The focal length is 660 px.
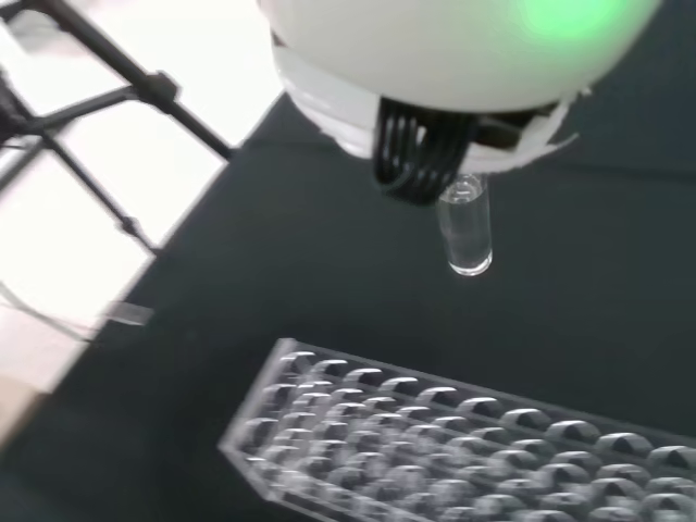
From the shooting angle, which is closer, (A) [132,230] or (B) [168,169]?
(A) [132,230]

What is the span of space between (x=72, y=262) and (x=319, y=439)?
1876 millimetres

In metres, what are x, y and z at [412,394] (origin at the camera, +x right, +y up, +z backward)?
(0.043, -0.092, -0.461)

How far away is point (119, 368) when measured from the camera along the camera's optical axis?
0.554 metres

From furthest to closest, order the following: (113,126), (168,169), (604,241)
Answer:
(113,126)
(168,169)
(604,241)

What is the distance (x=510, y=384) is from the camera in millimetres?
450

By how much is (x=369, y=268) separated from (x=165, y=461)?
0.715 feet

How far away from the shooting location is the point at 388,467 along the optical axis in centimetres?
42.7

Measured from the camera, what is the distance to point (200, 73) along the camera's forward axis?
2630mm

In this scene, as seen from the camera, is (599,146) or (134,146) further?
(134,146)

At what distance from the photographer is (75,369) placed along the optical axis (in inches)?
22.33

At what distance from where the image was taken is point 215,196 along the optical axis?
688mm

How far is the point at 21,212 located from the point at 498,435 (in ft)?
7.770

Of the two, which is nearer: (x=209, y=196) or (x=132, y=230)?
(x=209, y=196)

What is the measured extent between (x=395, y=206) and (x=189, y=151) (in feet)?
6.019

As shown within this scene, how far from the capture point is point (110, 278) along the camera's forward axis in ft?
6.602

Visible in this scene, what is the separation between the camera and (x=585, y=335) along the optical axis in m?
0.461

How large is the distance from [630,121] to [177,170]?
1861mm

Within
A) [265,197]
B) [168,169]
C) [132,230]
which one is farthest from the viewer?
[168,169]

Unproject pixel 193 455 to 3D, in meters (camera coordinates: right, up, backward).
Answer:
(-0.113, -0.138, -0.476)

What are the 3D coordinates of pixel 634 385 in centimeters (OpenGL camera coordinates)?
(18.0, -7.9, -42.7)

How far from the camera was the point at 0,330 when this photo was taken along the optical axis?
198.0 cm

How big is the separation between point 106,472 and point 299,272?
216 mm
